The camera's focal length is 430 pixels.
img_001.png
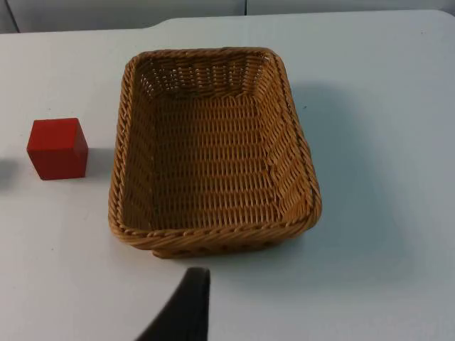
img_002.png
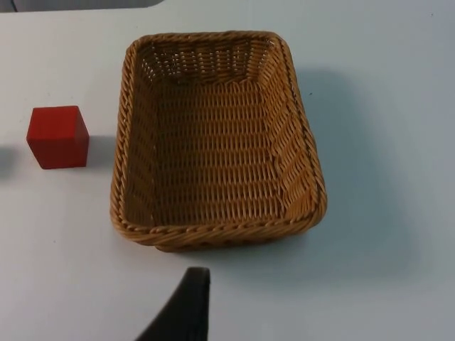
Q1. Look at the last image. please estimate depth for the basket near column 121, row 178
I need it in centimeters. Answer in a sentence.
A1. The estimated depth of the basket near column 121, row 178 from the camera is 42 cm.

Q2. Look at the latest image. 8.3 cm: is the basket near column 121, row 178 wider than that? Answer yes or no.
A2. Yes.

